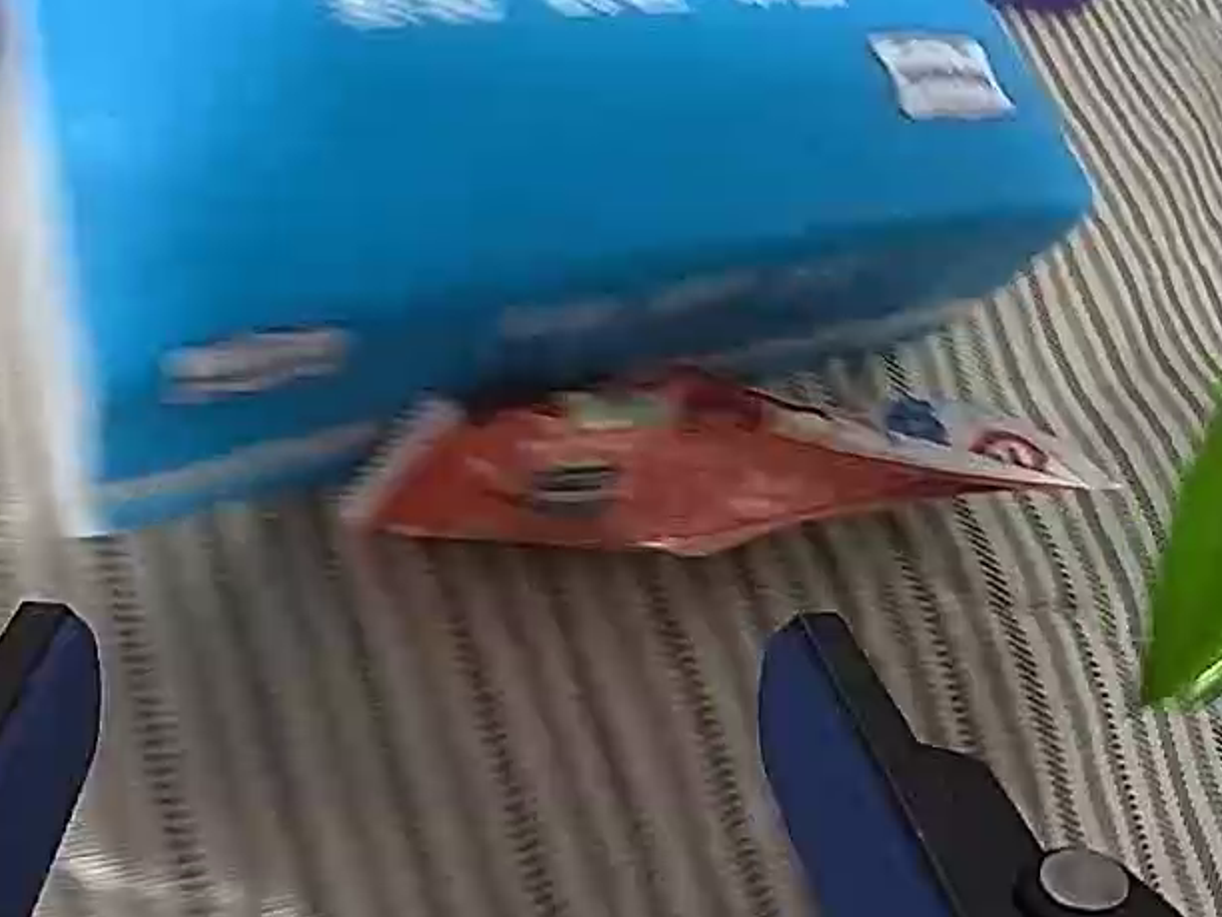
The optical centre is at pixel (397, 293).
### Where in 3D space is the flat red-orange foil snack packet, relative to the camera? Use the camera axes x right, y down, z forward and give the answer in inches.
[1.3, 0.9, 6.6]

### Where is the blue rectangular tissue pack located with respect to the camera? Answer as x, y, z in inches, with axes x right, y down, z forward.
[0.4, -0.9, 5.8]

